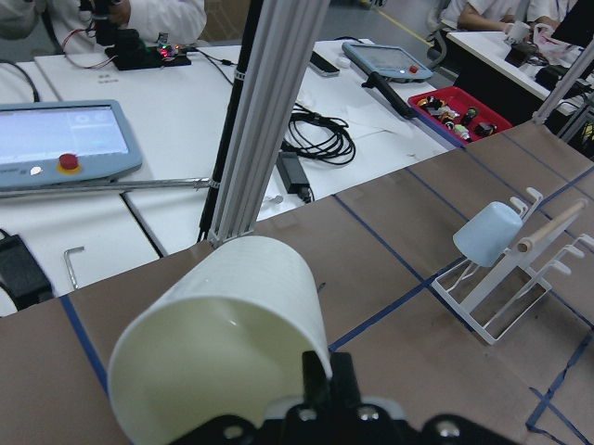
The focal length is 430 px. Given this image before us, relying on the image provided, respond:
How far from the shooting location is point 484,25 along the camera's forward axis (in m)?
2.38

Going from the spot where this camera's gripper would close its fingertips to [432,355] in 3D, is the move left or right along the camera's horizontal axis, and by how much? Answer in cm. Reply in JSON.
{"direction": "right", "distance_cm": 18.2}

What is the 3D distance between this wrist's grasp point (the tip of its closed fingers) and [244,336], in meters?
0.05

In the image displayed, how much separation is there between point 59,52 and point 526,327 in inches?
46.66

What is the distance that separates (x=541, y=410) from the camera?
2.018 feet

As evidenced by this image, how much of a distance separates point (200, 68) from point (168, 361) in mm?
1109

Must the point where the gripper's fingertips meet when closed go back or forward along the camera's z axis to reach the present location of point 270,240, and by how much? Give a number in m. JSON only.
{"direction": "forward", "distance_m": 0.040}

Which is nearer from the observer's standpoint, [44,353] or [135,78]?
[44,353]

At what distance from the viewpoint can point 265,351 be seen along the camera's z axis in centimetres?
19.0

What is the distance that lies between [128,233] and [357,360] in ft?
1.37

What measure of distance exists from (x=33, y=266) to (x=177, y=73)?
2.218 ft

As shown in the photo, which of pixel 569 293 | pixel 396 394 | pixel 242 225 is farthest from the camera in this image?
pixel 569 293

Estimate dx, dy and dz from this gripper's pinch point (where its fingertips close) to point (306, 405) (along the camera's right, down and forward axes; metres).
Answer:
(-0.010, -0.008, -0.042)

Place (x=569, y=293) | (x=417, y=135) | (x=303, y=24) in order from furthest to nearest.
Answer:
1. (x=417, y=135)
2. (x=569, y=293)
3. (x=303, y=24)

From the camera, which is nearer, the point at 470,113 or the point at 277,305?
the point at 277,305

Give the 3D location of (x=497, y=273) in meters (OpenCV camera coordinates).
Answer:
(0.289, 0.071, 0.627)

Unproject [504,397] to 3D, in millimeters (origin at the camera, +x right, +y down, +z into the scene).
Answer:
(293, 247, 613)

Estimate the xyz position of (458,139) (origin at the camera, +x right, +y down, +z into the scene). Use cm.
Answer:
(45.8, -24.4, 123.5)

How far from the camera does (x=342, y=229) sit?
759 mm

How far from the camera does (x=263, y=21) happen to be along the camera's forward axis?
0.41m

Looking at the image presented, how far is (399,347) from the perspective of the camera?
620 millimetres

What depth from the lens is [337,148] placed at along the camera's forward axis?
1060 mm

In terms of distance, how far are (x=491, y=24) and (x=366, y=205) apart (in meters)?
2.09

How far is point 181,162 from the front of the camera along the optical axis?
0.87 metres

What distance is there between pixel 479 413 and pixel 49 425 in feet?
1.70

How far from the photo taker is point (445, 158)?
1.05 m

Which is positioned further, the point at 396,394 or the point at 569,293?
the point at 569,293
